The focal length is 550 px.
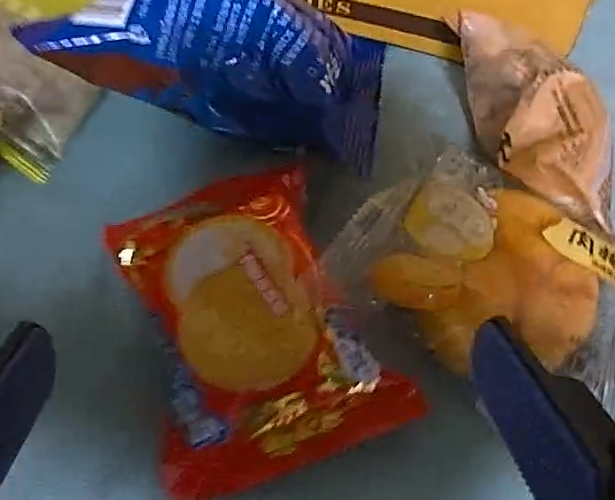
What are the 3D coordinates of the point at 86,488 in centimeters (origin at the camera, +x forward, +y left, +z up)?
(12.6, 5.6, -6.5)

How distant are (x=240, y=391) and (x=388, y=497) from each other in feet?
0.160

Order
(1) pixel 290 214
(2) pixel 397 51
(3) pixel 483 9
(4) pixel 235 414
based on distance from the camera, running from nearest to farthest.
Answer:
(4) pixel 235 414 < (1) pixel 290 214 < (3) pixel 483 9 < (2) pixel 397 51

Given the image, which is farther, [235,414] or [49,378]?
[235,414]

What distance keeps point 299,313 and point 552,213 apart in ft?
0.261

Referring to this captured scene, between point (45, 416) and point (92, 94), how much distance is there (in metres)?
0.114

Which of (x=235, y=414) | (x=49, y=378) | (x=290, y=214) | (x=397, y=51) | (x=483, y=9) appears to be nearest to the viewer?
(x=49, y=378)

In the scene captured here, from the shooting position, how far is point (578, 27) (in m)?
0.190

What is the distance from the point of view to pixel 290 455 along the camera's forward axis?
0.127m

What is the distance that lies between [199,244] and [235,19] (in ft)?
0.209

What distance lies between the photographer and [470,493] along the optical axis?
132 millimetres

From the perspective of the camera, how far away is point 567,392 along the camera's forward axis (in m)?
0.084

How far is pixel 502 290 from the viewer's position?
0.135m

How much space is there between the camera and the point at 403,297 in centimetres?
14.0

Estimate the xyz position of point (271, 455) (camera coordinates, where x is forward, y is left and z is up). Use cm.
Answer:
(12.7, 0.8, -5.1)

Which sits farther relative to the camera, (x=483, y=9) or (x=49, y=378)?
(x=483, y=9)

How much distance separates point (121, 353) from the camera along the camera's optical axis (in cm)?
14.7

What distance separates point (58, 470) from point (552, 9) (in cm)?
23.2

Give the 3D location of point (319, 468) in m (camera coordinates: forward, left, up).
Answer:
(0.135, -0.004, -0.057)

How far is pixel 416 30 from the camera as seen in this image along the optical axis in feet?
0.700

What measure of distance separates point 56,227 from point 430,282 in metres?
0.118

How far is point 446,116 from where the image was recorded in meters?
0.203

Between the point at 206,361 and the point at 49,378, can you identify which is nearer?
the point at 49,378
